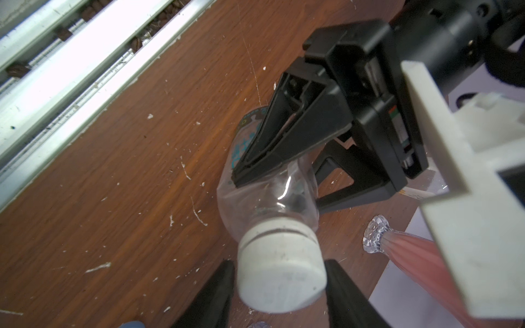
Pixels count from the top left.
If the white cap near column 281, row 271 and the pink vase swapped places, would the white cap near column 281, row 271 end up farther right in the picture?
yes
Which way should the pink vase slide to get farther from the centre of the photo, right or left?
right
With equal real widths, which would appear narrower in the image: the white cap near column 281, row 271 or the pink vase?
the pink vase
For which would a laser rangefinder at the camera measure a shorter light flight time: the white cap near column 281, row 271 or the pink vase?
the white cap
